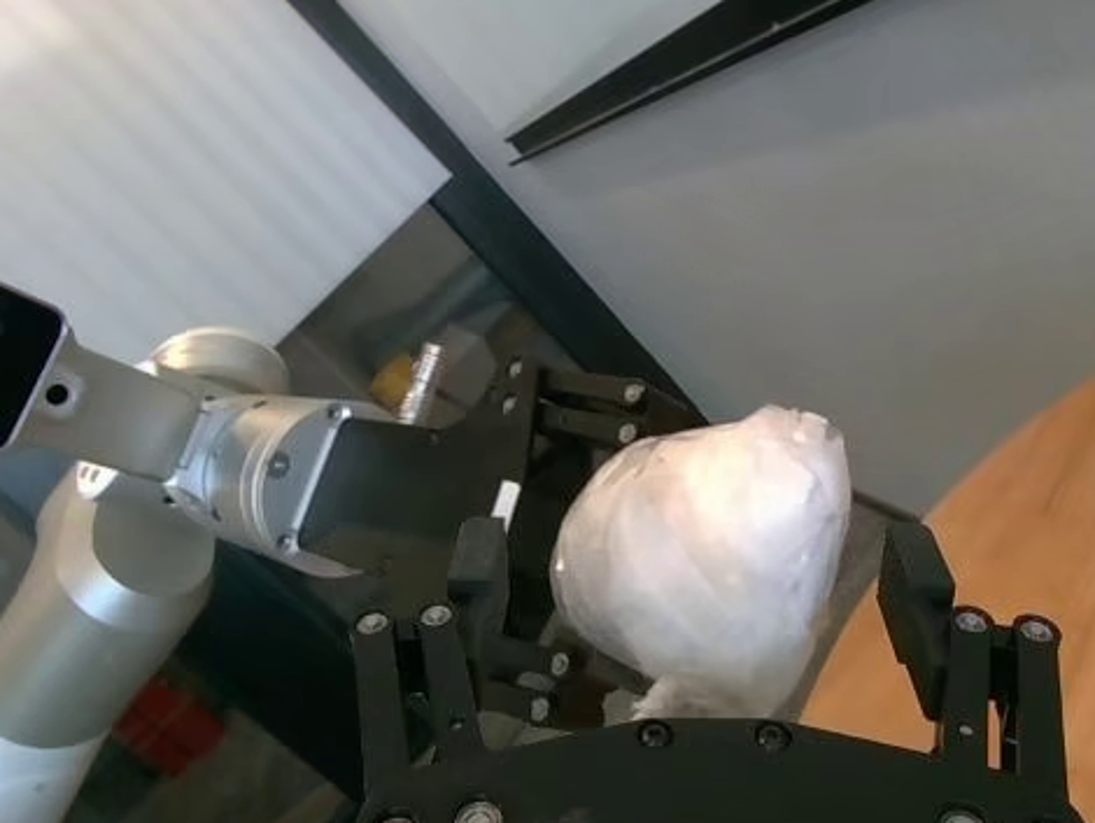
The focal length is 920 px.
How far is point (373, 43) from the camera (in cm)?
212.4
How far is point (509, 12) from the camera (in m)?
1.364
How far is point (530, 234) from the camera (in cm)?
236.7
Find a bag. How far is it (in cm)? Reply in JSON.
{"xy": [704, 556], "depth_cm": 14.2}
